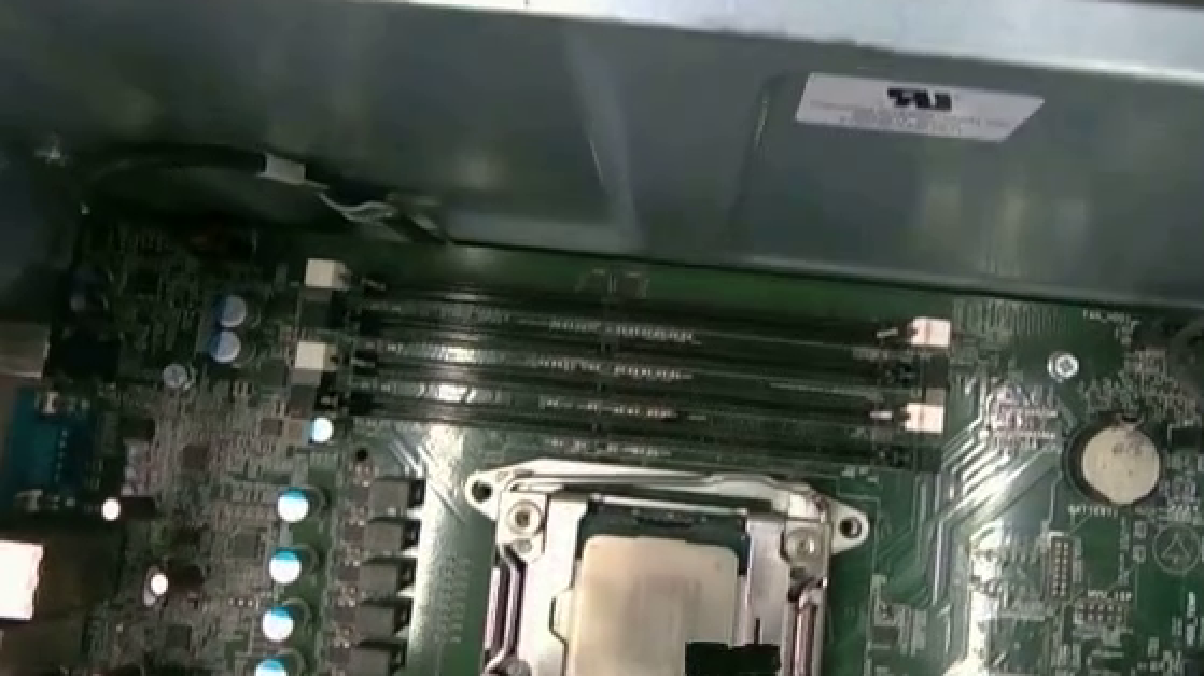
**Question:** For a two-finger grasp, how wide is the round coin battery at (1118,457)?
**Answer:** 2.3 cm.

**Question:** So how far away from us is the metal cover at (810,614) in this picture?
**Answer:** 21.0 cm.

**Question:** Between the chip at (653,593) and the round coin battery at (1118,457), how far is it?
**Answer:** 12.1 cm.

**Question:** Say the depth of the round coin battery at (1118,457).
**Answer:** 21.3 cm.

